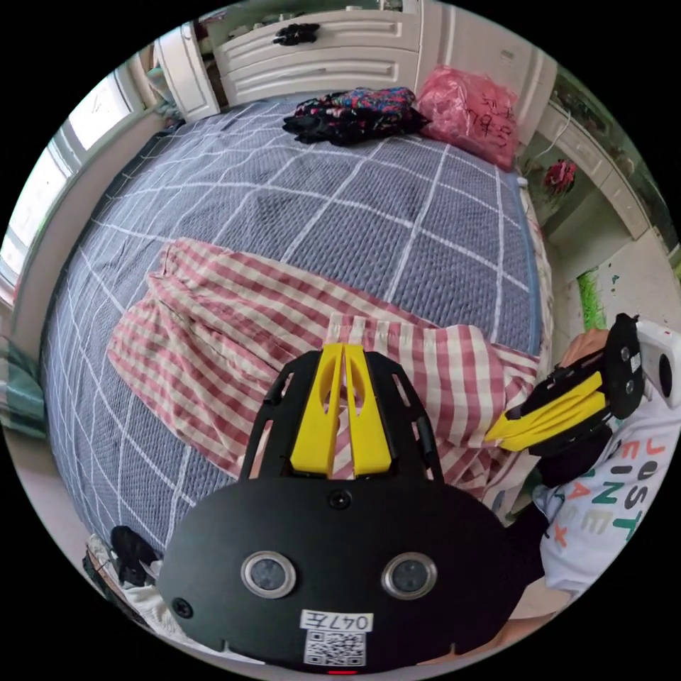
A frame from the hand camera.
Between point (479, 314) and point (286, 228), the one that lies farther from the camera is point (286, 228).
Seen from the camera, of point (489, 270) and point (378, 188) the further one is point (378, 188).
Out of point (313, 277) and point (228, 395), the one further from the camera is point (313, 277).
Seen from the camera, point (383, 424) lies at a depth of 2.9in.
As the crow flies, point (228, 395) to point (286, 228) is 10.0in.
